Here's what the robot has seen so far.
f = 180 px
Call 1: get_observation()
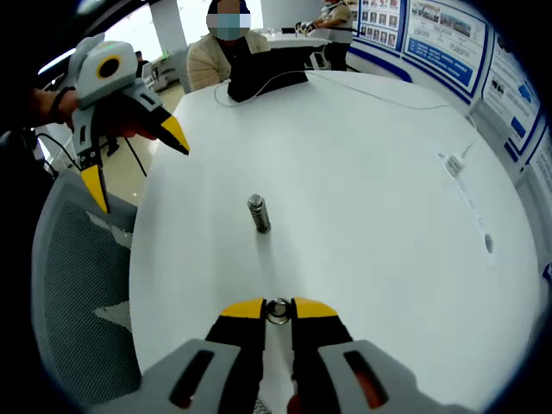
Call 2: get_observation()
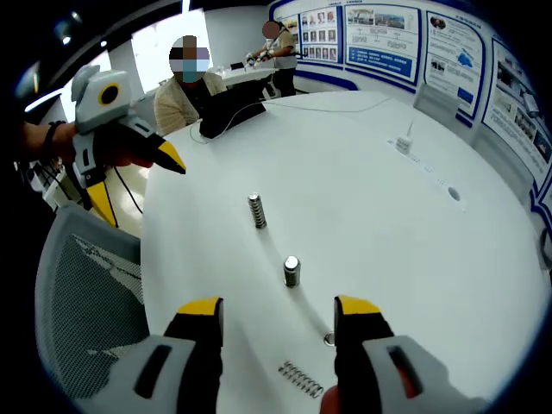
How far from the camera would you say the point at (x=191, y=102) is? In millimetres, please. about 666 mm
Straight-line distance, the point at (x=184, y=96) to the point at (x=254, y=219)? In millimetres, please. about 773 mm
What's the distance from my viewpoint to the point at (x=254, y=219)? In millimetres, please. about 256 mm
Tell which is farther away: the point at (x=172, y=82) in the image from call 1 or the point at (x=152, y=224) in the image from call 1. the point at (x=172, y=82) in the image from call 1
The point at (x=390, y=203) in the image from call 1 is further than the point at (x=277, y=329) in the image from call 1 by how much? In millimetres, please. about 60 mm
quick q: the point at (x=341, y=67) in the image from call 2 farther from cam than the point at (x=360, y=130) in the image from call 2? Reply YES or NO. YES
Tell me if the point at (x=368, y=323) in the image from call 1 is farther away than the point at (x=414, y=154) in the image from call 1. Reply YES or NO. NO
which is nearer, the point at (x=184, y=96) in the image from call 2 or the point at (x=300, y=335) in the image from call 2 the point at (x=300, y=335) in the image from call 2
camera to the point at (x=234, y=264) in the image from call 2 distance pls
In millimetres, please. about 214 mm
